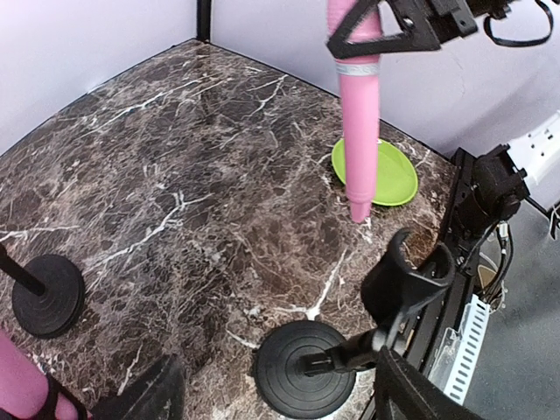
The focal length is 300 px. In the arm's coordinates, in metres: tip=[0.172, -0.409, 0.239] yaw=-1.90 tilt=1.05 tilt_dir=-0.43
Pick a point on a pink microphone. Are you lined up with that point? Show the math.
Pink microphone: pixel (359, 73)
Spot straight below the gripper: (244, 390)
Offset right in the picture ~ 0.066 m
Offset up in the picture ~ 0.196 m
Picture right, in the arm's axes = (cos(yaw), sin(yaw)) = (cos(-1.90), sin(-1.90)) = (-0.323, -0.946)
Picture up, in the arm's axes = (-sin(yaw), cos(yaw)) = (0.946, -0.323)
Move = offset right * picture right + offset up * picture up = 0.066 * (-0.323, -0.946) + 0.196 * (0.946, -0.323) = (0.164, -0.126) m
Goal = tip + move = (0.172, -0.409) + (0.164, -0.126) = (0.336, -0.535) m
Length of the move = sqrt(0.164**2 + (-0.126)**2) = 0.207 m
Lined up (within 0.02 m)? 0.207 >= 0.02, so no
